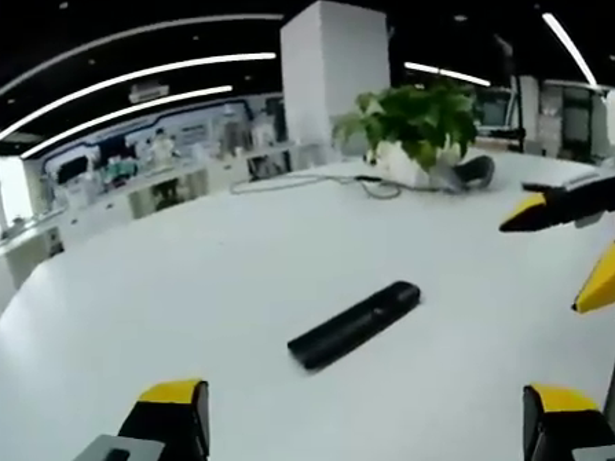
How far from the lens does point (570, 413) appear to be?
4.9cm

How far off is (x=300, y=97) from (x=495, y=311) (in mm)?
3246

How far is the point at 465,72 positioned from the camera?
11.244ft

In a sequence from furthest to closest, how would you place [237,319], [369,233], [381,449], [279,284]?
[369,233]
[279,284]
[237,319]
[381,449]

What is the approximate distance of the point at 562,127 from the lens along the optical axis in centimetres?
314.6

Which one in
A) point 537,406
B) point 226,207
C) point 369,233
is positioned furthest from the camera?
point 226,207

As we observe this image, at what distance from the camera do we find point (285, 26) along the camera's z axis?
117.02 inches

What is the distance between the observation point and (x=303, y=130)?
3.16 metres

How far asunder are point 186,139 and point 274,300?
4.65m

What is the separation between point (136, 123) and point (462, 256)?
5013 mm

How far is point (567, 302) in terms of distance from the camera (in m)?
0.22

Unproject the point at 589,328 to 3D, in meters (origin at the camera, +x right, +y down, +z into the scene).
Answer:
(0.268, 0.097, 0.172)

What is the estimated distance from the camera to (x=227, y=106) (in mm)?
4416

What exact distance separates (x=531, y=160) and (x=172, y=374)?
4.744ft

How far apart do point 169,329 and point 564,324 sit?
43.5 centimetres

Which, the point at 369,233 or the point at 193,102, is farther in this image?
the point at 193,102

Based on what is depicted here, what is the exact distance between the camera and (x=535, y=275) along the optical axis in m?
0.28

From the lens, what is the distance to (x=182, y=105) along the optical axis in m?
4.52

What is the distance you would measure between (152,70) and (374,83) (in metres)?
3.55

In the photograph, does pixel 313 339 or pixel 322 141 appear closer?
pixel 313 339

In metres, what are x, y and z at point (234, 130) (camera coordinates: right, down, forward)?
(-0.887, -1.151, 3.207)

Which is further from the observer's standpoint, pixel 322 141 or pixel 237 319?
pixel 322 141

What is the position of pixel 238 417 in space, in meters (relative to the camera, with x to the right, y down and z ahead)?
(-0.061, 0.142, 0.191)
